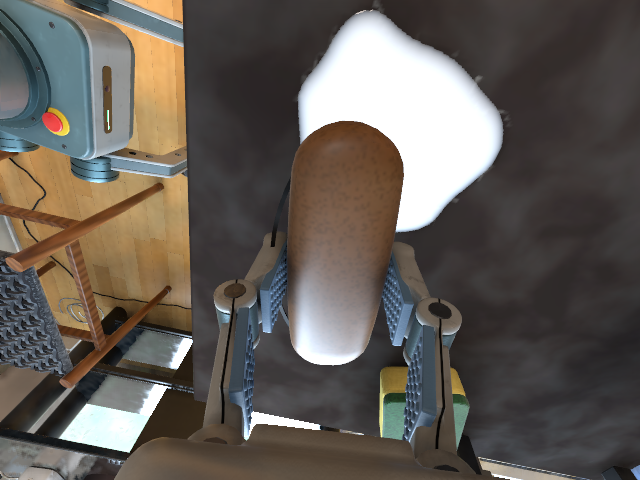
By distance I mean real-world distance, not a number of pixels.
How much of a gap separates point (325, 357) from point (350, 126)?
113 mm

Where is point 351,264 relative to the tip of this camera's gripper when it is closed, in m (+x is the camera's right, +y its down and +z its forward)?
(0.005, -0.005, -0.020)

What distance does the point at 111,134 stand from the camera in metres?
0.57

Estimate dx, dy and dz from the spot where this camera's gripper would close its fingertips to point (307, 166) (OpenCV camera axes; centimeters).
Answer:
(-1.2, -4.1, -3.6)

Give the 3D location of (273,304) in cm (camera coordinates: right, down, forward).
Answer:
(-1.8, 2.6, 11.2)

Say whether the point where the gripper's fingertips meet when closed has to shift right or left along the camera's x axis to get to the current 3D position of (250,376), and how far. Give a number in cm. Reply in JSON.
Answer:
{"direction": "left", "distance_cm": 2.9}

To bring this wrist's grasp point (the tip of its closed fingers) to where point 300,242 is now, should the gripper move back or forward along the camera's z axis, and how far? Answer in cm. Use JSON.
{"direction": "back", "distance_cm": 2.2}

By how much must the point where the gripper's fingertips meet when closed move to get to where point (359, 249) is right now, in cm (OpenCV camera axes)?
(0.8, -1.2, -2.3)

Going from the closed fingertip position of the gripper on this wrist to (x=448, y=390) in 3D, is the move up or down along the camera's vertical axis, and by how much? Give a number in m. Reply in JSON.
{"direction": "down", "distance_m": 0.028}

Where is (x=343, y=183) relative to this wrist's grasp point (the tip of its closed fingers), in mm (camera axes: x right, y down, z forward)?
(1, -36, -36)

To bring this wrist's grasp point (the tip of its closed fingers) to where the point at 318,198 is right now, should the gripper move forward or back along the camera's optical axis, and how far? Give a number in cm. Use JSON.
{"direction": "back", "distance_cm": 3.3}

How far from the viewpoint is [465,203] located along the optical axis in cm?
16.7

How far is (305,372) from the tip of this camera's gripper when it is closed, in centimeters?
16.6

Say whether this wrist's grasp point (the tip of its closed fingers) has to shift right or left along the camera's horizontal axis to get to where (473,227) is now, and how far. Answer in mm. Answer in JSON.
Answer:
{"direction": "right", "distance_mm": 87}

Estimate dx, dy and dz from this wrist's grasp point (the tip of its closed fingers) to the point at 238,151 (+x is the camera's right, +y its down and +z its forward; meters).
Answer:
(-0.055, -0.067, 0.027)

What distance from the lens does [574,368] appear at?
0.754 ft

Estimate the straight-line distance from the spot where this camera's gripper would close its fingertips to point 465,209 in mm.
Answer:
93

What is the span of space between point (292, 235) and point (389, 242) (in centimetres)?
4.0

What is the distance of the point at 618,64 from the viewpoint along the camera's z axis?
128mm

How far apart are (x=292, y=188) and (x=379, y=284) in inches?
2.25
